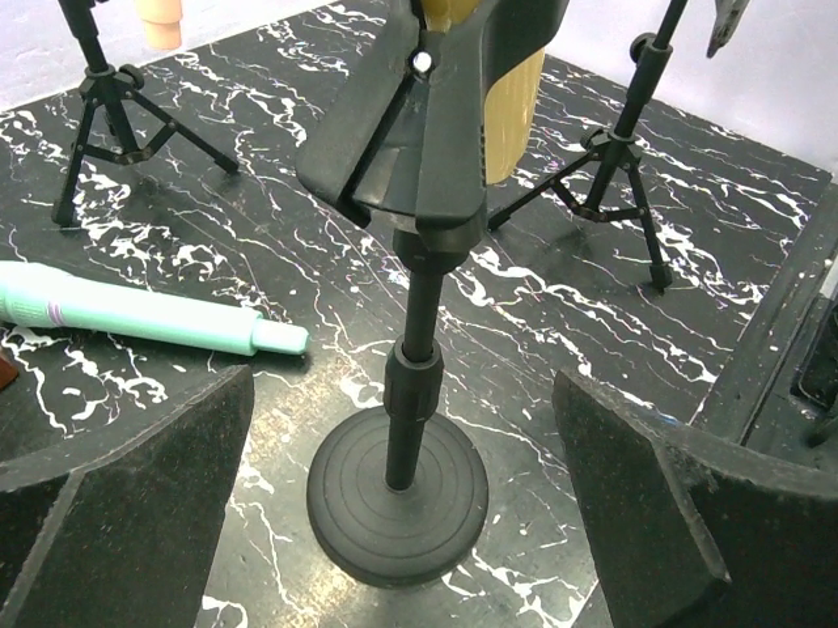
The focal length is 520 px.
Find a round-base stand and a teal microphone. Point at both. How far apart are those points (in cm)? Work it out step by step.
Round-base stand: at (390, 539), depth ~ 28.5 cm
Teal microphone: at (42, 295), depth ~ 34.4 cm
Offset across the image ~ 27.6 cm
Depth offset = 34.4 - 28.5 = 5.9 cm
Distance = sqrt(offset across the image**2 + depth offset**2) = sqrt(27.6**2 + 5.9**2) = 28.2 cm
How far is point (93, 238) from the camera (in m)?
0.432
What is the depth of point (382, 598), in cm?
27.8
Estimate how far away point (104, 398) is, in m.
0.341
